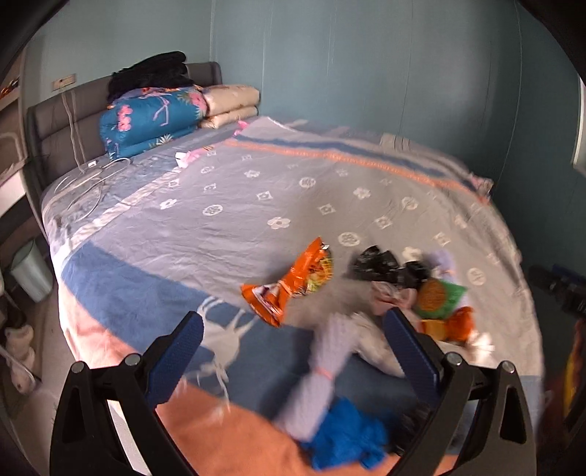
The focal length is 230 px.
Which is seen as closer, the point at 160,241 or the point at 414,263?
the point at 414,263

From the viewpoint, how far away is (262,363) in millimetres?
239

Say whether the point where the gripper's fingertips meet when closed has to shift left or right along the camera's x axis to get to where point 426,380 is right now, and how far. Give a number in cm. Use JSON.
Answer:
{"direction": "right", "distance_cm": 5.1}

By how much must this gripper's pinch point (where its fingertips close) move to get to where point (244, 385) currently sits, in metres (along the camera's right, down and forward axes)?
(-0.054, 0.115, 0.081)

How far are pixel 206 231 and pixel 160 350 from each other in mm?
393

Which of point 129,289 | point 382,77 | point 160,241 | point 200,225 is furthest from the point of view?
point 382,77

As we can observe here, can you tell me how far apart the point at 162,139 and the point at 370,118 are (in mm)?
1434

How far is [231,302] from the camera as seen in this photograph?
309mm

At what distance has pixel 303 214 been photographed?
19.62 inches

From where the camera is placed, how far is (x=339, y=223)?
480mm

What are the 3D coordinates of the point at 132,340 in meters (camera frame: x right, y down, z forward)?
(-0.224, 0.128, 0.235)

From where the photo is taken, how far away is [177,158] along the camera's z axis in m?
0.715

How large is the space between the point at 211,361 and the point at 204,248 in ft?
0.735

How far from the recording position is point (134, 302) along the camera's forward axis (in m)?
0.285

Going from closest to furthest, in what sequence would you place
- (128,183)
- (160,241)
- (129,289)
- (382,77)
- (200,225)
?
1. (129,289)
2. (160,241)
3. (200,225)
4. (128,183)
5. (382,77)

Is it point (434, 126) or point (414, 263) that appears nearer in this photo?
point (414, 263)

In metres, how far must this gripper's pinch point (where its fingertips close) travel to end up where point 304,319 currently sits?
0.179

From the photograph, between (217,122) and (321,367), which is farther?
(217,122)

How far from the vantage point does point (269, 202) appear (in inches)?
20.77

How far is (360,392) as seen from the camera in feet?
0.699

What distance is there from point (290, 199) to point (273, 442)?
490 mm

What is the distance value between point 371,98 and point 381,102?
0.261ft

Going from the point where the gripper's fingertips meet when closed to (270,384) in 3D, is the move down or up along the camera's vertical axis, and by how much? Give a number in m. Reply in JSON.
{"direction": "down", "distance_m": 0.116}

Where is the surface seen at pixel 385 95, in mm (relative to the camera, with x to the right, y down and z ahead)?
(662, -1096, 1239)

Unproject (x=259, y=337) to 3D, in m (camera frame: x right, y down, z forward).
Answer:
(-0.043, 0.113, 0.269)

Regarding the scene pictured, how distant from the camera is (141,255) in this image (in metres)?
0.371

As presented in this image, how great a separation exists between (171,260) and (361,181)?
53.3cm
